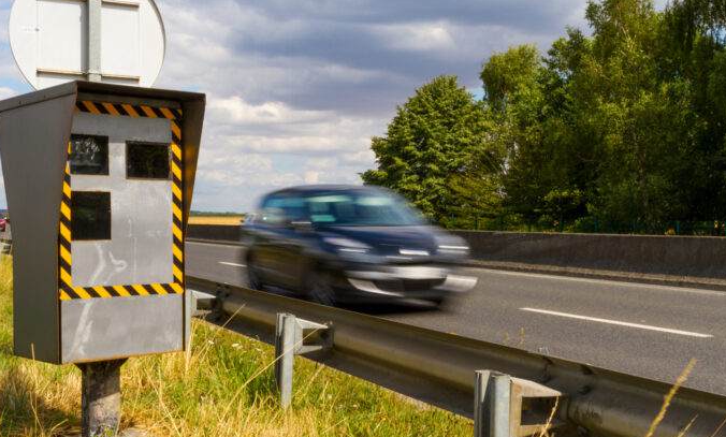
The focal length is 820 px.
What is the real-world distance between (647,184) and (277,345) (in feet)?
127

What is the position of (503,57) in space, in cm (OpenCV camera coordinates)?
(1142, -1313, 6739)

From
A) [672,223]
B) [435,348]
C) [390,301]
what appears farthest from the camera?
[672,223]

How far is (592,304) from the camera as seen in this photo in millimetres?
11965

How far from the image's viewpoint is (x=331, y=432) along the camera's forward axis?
4352 mm

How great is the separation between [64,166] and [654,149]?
4093 centimetres

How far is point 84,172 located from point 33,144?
337 millimetres

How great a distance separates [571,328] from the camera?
961 centimetres

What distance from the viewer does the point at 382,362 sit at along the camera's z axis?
13.8ft

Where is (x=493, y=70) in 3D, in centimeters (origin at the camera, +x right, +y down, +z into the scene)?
(1070, -1216, 6781)

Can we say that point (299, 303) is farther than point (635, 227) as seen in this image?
No

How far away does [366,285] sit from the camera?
9905 millimetres

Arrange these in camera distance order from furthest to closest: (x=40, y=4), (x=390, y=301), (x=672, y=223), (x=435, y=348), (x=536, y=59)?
(x=536, y=59), (x=672, y=223), (x=390, y=301), (x=40, y=4), (x=435, y=348)

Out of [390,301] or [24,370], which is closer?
[24,370]

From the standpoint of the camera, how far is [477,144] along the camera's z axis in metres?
59.7

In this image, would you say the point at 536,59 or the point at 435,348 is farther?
the point at 536,59

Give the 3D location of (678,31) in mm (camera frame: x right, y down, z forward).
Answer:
(16055, -9523, 42349)

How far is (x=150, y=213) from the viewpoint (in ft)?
14.1

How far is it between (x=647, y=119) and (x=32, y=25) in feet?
132

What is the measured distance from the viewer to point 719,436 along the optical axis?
8.50 ft

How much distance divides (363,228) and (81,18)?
5928 mm

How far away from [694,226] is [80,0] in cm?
2904

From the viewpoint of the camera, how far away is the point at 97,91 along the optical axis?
4072 millimetres
